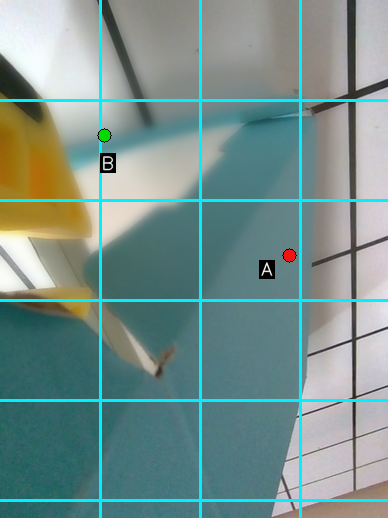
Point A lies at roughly thirteen centimetres from the camera.
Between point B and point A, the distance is ten centimetres.
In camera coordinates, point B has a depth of fifteen centimetres.
